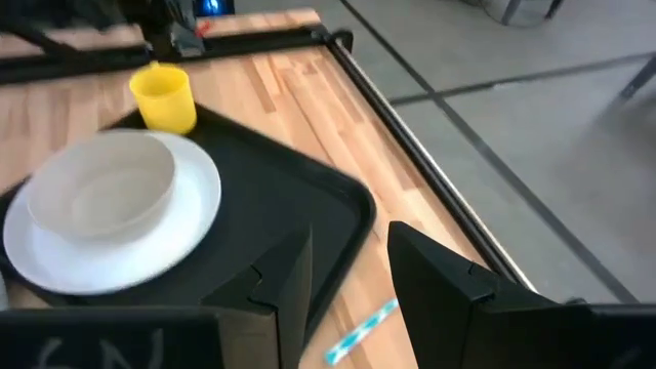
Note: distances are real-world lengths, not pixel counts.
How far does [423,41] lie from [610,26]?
198.9cm

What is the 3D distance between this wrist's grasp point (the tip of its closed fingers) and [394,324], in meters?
0.348

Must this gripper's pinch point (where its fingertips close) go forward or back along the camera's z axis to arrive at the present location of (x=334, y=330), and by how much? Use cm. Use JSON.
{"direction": "forward", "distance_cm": 29.0}

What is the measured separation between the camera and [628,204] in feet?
5.697

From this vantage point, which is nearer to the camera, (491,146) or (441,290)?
(441,290)

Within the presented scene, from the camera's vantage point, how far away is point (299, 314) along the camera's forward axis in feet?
0.272

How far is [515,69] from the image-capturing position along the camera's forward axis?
245.7cm

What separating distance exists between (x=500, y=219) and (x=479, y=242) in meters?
1.275

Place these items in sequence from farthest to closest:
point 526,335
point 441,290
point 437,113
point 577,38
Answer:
1. point 577,38
2. point 437,113
3. point 441,290
4. point 526,335

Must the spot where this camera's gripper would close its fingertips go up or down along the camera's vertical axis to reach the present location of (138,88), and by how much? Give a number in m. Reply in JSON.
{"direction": "up", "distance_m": 0.165}

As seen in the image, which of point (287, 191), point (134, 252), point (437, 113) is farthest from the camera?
point (437, 113)

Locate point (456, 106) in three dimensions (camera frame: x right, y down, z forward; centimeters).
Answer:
(82.5, -48.4, 210.6)

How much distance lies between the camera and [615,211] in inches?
66.88

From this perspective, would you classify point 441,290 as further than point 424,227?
No

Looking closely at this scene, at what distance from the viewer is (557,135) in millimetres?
2024

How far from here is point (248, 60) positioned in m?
0.736

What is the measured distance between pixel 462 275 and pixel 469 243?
472 millimetres

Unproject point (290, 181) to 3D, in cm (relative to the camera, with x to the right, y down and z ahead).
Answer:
(-5.7, -0.1, 53.5)

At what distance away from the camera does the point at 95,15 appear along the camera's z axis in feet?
1.502

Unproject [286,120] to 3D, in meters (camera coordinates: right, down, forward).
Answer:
(-0.075, -0.117, 0.630)

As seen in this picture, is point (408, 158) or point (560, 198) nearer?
point (408, 158)

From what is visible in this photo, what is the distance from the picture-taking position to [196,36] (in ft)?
2.312

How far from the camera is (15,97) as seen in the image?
590 millimetres

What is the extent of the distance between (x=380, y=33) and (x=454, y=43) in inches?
23.07

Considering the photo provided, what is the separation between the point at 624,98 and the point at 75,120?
124.23 inches

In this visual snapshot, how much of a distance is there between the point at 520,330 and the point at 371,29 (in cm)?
286.0

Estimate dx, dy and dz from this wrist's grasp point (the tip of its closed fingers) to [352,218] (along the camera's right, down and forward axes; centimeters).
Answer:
(2.8, 3.6, 39.5)
